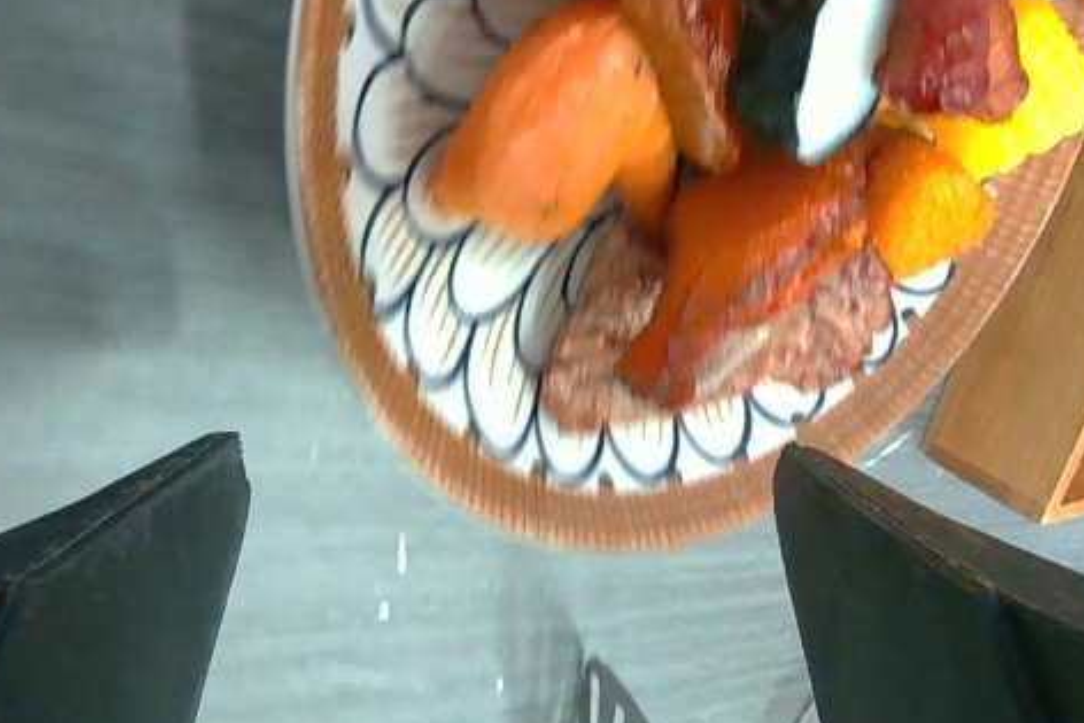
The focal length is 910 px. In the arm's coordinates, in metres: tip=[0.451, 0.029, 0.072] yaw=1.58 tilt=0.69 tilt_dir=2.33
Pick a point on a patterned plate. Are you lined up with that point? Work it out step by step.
Patterned plate: pixel (446, 313)
Where the gripper would land if lowered vertically: (438, 392)
Error right in the image ≈ 0.007 m
Error up in the image ≈ 0.011 m
Image right, in the arm's axes = (cos(yaw), sin(yaw)) = (cos(1.58), sin(1.58)) = (-0.009, 1.000)
Image up, in the arm's axes = (-sin(yaw), cos(yaw)) = (-1.000, -0.009)
Move = error right · image right + error up · image up = 0.007 · (-0.009, 1.000) + 0.011 · (-1.000, -0.009) = (-0.011, 0.007) m
Goal = tip + move = (0.451, 0.029) + (-0.011, 0.007) = (0.440, 0.036) m
Distance to move = √((-0.011)² + 0.007²) = 0.013 m
Lined up (within 0.02 m)? 0.013 < 0.02, so yes
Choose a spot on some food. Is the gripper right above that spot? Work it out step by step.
Food: pixel (533, 152)
Where the gripper would land if lowered vertically: (438, 392)
Error right in the image ≈ 0.015 m
Error up in the image ≈ 0.045 m
Image right, in the arm's axes = (cos(yaw), sin(yaw)) = (cos(1.58), sin(1.58)) = (-0.009, 1.000)
Image up, in the arm's axes = (-sin(yaw), cos(yaw)) = (-1.000, -0.009)
Move = error right · image right + error up · image up = 0.015 · (-0.009, 1.000) + 0.045 · (-1.000, -0.009) = (-0.045, 0.015) m
Goal = tip + move = (0.451, 0.029) + (-0.045, 0.015) = (0.406, 0.044) m
Distance to move = √((-0.045)² + 0.015²) = 0.047 m
Lined up (within 0.02 m)? 0.047 ≥ 0.02, so no
